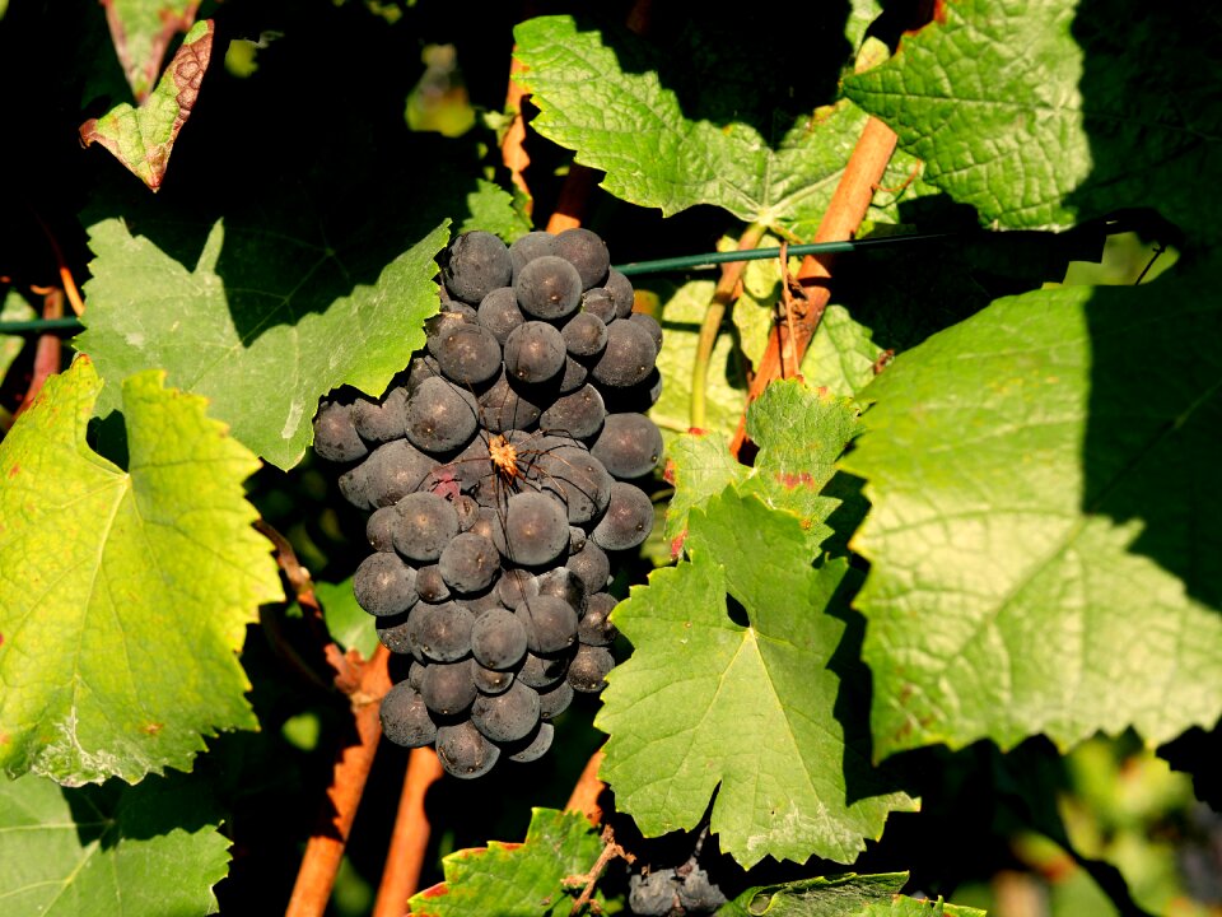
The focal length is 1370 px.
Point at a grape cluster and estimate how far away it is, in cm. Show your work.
Position in the image: (502, 493)
Edges: (460, 776), (544, 233)
Size in the image = sqrt((544 - 460)^2 + (776 - 233)^2) = 549 px
Actual size: about 11.3 cm
Distance from the camera = focal length * actual size / size in the image = 1370 * 11.3 / 549 = 28.2 cm
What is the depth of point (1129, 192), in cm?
26.6
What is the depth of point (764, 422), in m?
0.299
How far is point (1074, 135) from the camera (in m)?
0.267
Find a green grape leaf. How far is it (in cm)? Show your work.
Position in the image: (742, 697)
Edges: (709, 501), (770, 855)
Size in the image = sqrt((770 - 709)^2 + (855 - 501)^2) = 359 px
Actual size: about 7.4 cm
Distance from the camera = focal length * actual size / size in the image = 1370 * 7.4 / 359 = 28.2 cm
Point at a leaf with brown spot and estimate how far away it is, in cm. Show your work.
Position in the image: (155, 112)
Edges: (121, 162), (214, 28)
Size in the image = sqrt((214 - 121)^2 + (162 - 28)^2) = 163 px
Actual size: about 3.3 cm
Distance from the camera = focal length * actual size / size in the image = 1370 * 3.3 / 163 = 27.7 cm
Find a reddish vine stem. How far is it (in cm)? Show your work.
Position in the image: (821, 266)
Edges: (735, 455), (885, 126)
Size in the image = sqrt((885 - 735)^2 + (455 - 126)^2) = 362 px
Actual size: about 8.1 cm
Distance from the camera = focal length * actual size / size in the image = 1370 * 8.1 / 362 = 30.7 cm
